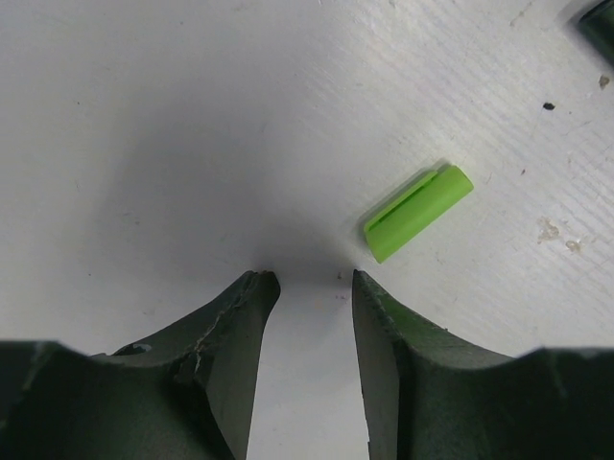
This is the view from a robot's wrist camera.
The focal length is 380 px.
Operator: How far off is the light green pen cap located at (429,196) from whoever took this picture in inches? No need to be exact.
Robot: 5 in
